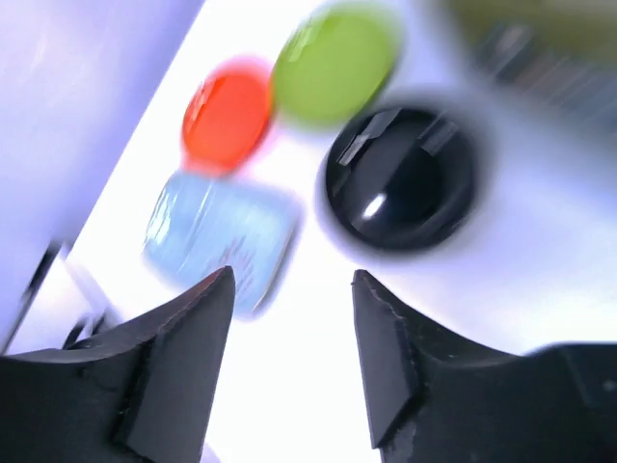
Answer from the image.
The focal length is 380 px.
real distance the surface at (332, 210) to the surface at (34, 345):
56.6 cm.
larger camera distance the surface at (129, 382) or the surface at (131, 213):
The surface at (131, 213).
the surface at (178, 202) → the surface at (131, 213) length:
13.7 cm.
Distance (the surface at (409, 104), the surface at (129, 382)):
34.7 cm.
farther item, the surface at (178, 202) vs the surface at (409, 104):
The surface at (178, 202).
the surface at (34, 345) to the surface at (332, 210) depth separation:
24.2 cm.
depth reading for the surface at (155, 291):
49.0 cm.
